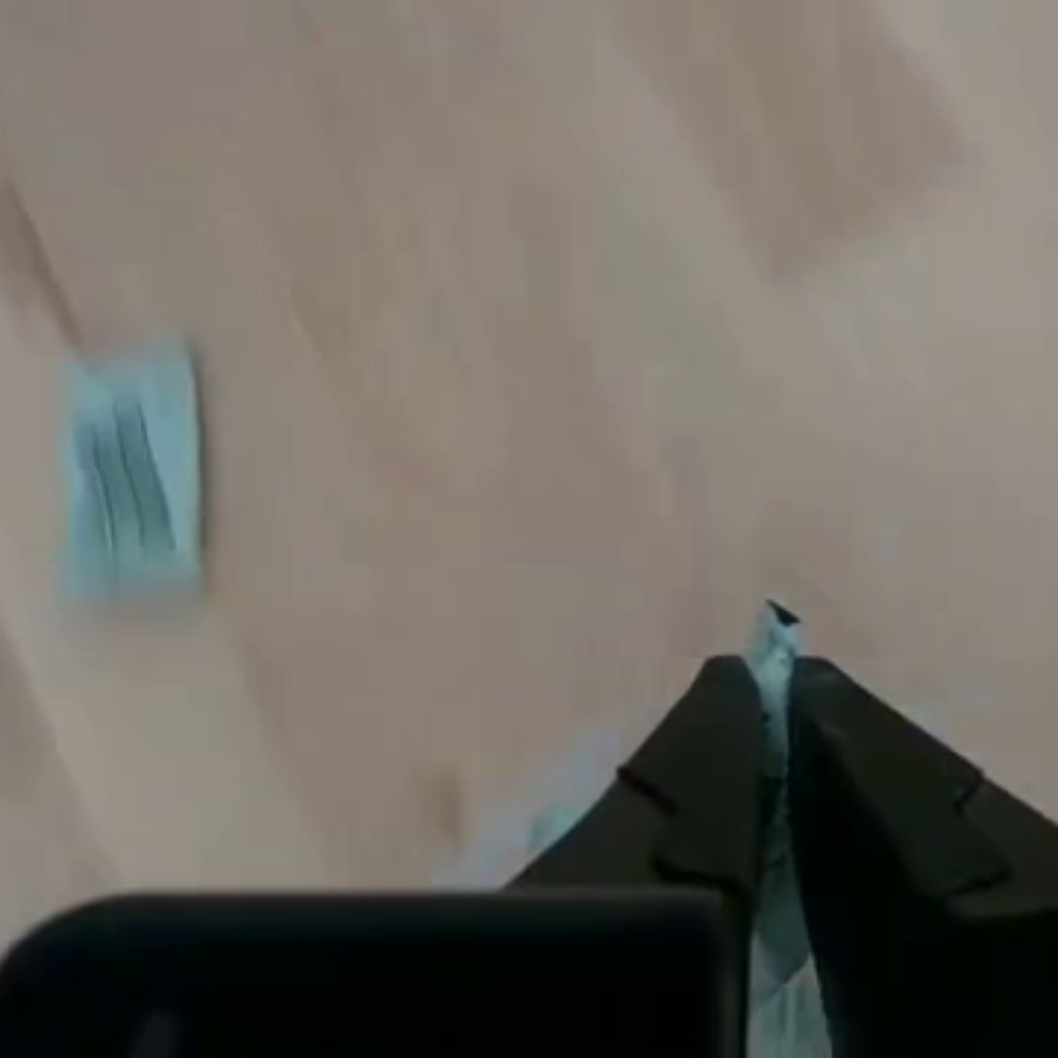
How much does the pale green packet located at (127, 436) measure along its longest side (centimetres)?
5.5 cm
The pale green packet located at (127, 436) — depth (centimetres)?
21.2 cm
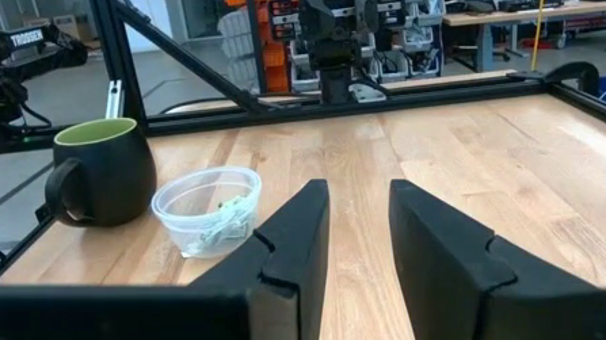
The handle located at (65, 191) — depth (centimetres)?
42.3 cm
